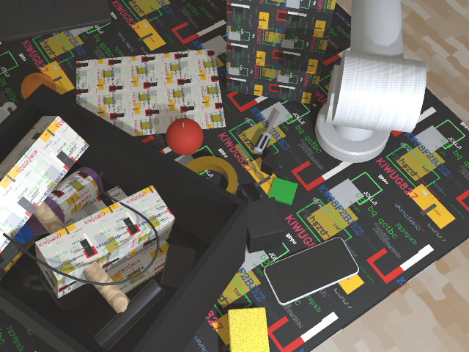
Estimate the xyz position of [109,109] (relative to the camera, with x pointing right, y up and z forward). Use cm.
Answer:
(-25.6, 13.6, 122.2)

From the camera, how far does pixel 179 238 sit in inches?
42.37

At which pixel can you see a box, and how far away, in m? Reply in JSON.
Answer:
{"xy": [103, 239], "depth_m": 0.872}

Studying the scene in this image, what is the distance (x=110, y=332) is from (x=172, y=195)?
0.264m

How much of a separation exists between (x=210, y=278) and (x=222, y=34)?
64.1 cm

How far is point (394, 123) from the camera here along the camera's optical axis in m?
0.887

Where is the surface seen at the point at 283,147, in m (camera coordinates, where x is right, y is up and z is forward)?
(0.096, 0.056, 1.181)

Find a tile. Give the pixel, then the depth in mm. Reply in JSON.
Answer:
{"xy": [283, 191], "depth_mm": 1125}

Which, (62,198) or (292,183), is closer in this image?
(62,198)

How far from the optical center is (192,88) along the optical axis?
1.253 m

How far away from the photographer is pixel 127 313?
2.676ft

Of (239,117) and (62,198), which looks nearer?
(62,198)

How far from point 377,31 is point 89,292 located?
2.061ft

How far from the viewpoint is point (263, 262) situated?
1.058m

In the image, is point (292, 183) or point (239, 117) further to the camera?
point (239, 117)

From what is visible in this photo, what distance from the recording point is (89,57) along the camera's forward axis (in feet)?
4.238

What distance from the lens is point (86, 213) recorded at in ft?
3.299

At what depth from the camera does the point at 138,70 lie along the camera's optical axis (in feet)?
4.182

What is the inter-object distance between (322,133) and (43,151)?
52.7 cm
